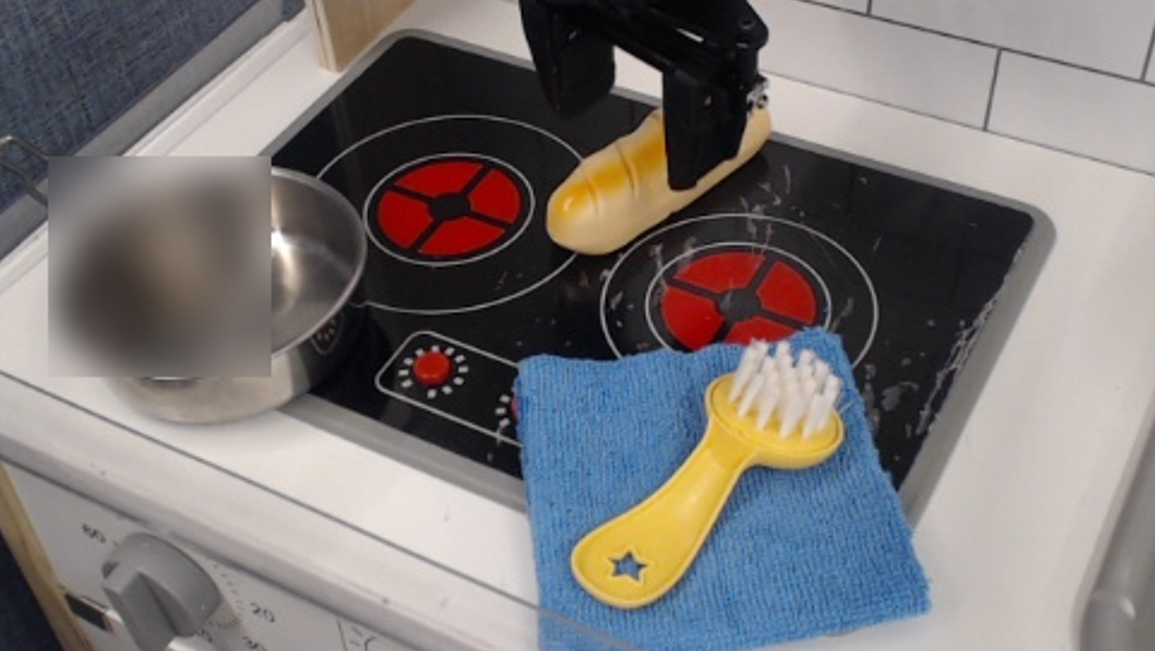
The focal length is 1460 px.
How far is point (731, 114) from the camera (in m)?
0.441
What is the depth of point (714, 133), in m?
0.439
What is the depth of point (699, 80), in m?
0.424
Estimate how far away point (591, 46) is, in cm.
48.9
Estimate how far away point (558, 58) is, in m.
0.480
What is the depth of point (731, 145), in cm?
46.6
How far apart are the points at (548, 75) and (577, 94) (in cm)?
1.6
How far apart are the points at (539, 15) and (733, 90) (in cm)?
7.7
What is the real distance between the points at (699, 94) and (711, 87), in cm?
0.4
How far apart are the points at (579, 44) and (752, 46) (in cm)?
7.4
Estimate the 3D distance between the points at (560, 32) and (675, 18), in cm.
6.4
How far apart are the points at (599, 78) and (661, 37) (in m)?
0.058
